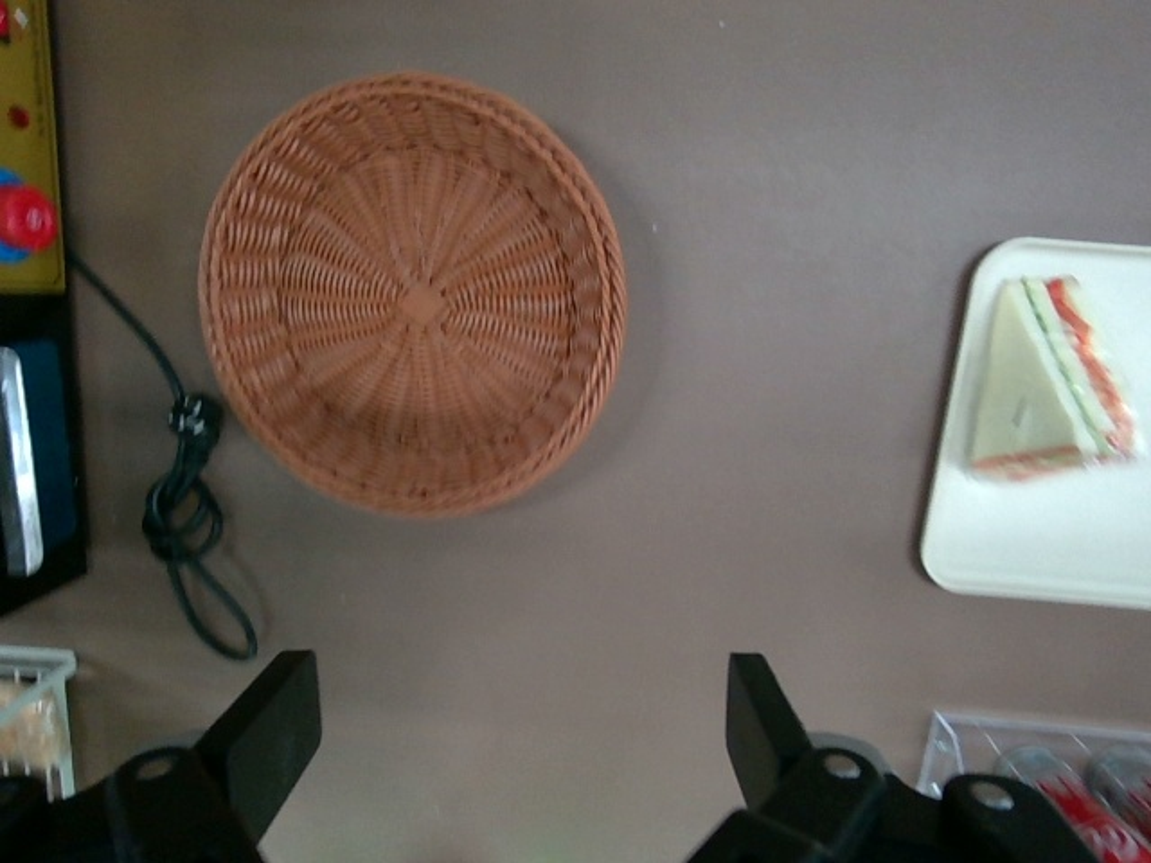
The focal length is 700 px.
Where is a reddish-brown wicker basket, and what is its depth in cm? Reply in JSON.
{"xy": [416, 299], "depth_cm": 50.6}
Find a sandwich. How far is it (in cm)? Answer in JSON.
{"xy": [1052, 378], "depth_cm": 45.2}
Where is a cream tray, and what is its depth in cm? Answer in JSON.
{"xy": [1063, 538], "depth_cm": 53.4}
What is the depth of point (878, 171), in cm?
48.8
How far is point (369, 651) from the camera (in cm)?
58.4
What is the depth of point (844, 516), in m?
0.541
